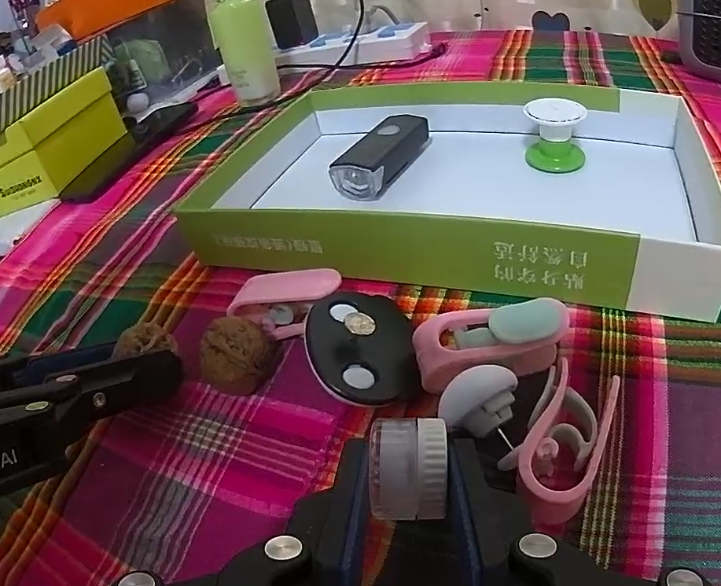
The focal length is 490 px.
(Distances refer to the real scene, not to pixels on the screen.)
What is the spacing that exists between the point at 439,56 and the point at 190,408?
0.418 m

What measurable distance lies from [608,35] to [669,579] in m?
0.569

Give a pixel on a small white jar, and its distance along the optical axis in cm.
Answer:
[410,470], 10.9 cm

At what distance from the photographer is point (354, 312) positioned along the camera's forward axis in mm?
166

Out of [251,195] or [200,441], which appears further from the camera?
[251,195]

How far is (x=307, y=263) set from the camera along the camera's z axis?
0.692ft

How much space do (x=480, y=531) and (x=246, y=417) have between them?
0.362 ft

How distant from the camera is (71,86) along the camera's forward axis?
1.428 feet

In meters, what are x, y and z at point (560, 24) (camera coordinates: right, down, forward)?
(0.227, -0.325, 0.476)

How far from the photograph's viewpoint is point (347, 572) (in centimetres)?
7.0

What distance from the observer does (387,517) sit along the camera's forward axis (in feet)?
0.376

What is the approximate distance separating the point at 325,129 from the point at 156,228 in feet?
0.436

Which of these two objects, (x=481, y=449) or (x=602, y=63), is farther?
(x=602, y=63)

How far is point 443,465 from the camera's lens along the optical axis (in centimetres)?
10.6

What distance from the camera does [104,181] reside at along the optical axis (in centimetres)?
38.4

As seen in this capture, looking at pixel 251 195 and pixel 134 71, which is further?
pixel 134 71

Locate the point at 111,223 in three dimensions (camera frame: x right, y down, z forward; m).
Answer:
(-0.190, -0.055, 0.332)

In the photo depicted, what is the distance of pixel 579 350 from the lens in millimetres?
153
